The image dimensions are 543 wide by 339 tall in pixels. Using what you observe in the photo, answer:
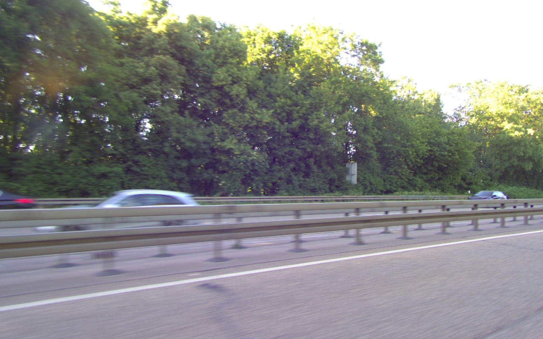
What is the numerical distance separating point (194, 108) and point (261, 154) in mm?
6445

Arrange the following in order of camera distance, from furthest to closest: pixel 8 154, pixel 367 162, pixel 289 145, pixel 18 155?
1. pixel 367 162
2. pixel 289 145
3. pixel 8 154
4. pixel 18 155

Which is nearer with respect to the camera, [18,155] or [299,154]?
[18,155]

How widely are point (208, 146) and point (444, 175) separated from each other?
2979 cm

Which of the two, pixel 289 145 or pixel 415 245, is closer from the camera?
pixel 415 245

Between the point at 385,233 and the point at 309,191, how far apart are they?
60.0ft

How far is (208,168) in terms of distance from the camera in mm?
23529

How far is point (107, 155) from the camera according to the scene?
21.3 m

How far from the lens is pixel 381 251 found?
6.83 meters

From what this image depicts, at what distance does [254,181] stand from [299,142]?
599 centimetres

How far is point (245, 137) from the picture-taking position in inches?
1042

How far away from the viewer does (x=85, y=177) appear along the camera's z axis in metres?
19.0

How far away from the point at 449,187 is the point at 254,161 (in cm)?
2763

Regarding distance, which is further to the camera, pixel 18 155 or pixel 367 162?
pixel 367 162

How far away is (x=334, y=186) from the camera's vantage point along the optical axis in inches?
1184

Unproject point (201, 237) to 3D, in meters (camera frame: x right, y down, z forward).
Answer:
(-1.29, 1.20, 5.78)

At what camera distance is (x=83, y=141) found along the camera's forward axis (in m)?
19.2

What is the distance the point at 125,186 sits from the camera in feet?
68.3

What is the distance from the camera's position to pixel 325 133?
90.8 feet

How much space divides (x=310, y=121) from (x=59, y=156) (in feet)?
59.3

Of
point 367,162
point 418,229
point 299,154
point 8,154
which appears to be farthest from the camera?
point 367,162

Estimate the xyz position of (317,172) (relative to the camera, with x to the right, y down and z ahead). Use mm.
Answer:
(4162, 289, 29199)

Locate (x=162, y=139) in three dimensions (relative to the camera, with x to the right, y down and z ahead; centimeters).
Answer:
(-773, -205, 2240)
